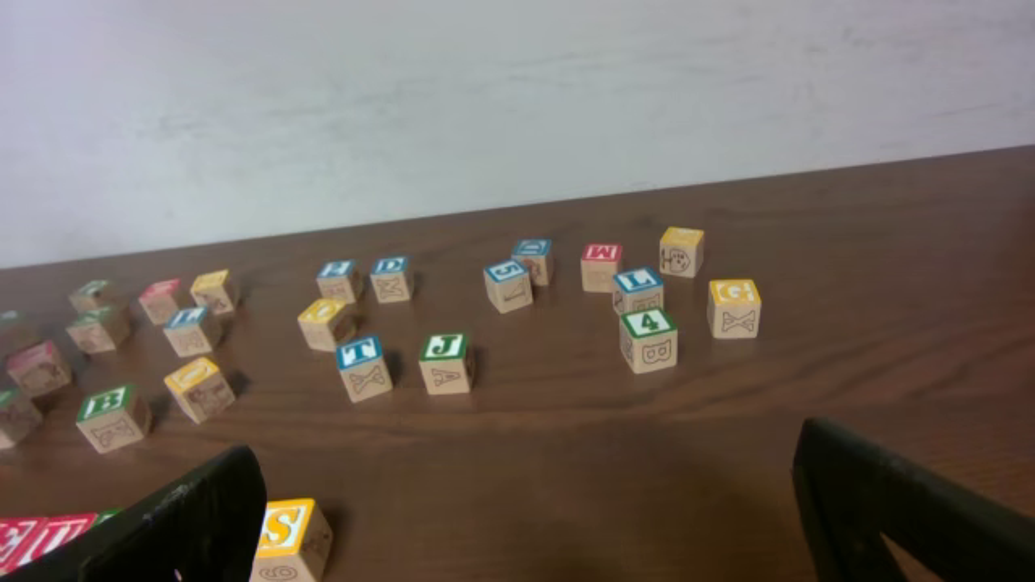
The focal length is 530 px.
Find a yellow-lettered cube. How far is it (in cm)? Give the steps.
Location: (735, 299)
Edges: (734, 280), (734, 337)
Size in the image = 337 - 280 = 57 px
Real size: about 4.0 cm
Depth = focal length * real size / size in the image = 530 * 4.0 / 57 = 37.2 cm
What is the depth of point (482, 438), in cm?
32.2
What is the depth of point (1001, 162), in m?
0.54
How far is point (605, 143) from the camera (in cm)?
58.2
